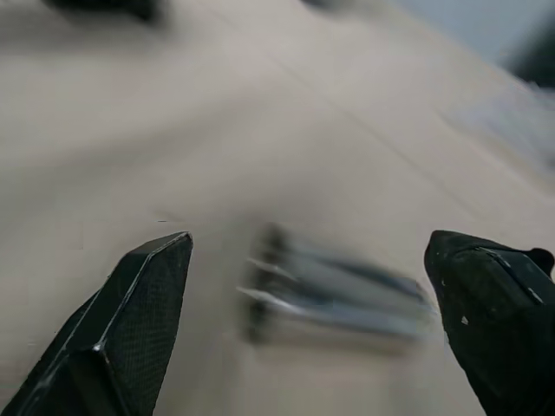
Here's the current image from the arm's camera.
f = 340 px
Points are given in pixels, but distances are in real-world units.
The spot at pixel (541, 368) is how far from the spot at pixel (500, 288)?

1.4 cm

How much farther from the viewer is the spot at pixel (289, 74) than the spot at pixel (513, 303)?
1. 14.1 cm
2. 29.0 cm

2

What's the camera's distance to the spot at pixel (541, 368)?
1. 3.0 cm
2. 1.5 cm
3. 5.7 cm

3

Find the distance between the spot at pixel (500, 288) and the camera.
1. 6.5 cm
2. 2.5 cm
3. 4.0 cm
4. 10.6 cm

1

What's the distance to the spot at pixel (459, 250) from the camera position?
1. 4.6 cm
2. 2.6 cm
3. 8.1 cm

3

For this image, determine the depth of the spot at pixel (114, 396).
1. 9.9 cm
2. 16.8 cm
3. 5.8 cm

3

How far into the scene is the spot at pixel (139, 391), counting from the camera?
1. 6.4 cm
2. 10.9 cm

1

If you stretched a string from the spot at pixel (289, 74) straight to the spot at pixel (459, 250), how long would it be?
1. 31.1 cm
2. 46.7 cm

1

